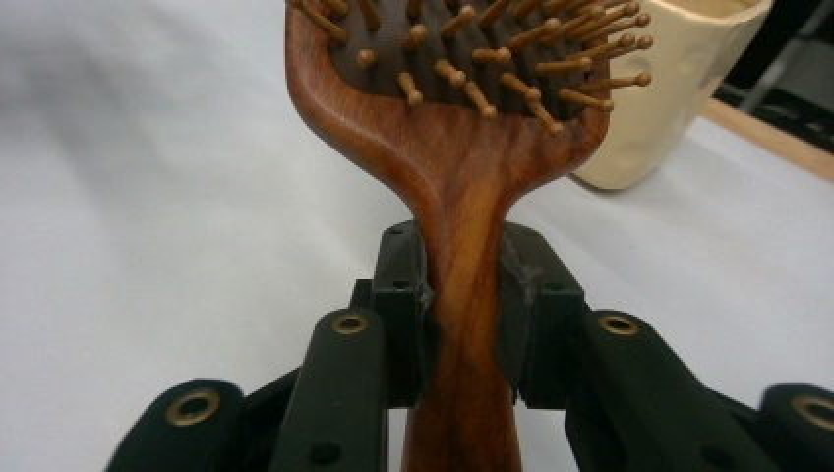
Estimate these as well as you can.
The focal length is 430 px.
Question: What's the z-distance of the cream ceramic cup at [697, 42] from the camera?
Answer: Around 19.6 cm

